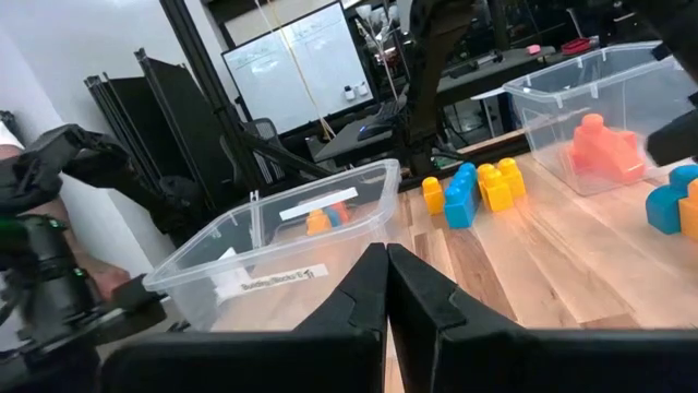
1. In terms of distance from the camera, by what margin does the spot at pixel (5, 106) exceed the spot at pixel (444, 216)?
Around 148.9 cm
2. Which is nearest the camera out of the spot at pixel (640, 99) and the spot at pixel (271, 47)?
The spot at pixel (640, 99)
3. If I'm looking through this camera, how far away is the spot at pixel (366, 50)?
Around 358.6 cm
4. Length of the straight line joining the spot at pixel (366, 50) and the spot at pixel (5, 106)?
Around 281.7 cm
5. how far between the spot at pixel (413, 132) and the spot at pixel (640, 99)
Around 35.5 cm
